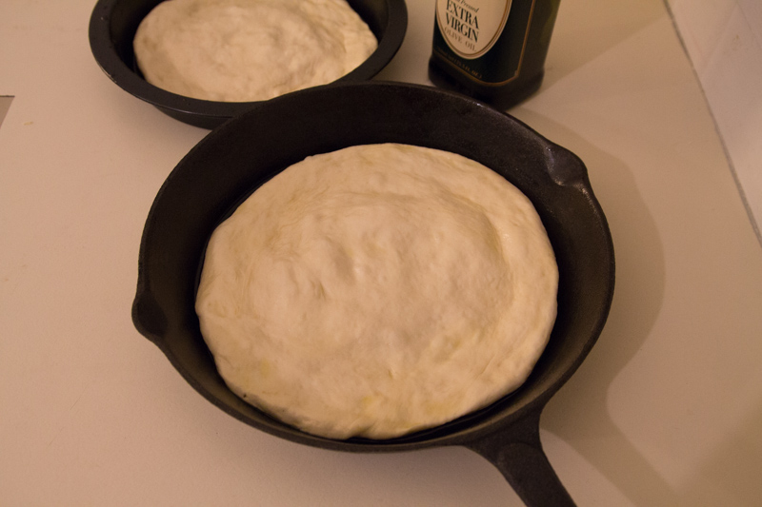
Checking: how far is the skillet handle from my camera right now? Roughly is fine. 29 centimeters.
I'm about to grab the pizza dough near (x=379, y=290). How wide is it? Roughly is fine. 21 centimeters.
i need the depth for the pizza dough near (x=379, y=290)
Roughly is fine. 37 centimeters.
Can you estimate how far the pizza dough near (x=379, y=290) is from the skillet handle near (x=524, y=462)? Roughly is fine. 12 centimeters.
